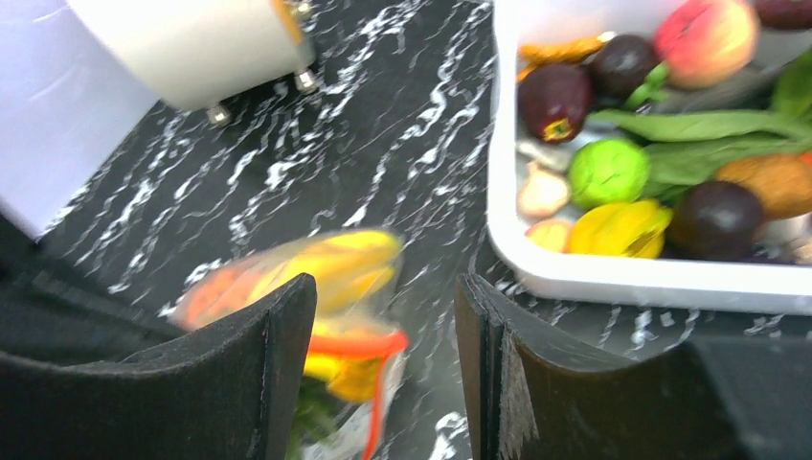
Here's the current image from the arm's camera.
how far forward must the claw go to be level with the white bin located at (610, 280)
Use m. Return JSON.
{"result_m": 0.053}

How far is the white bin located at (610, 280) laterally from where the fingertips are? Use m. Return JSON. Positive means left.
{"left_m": -0.132}

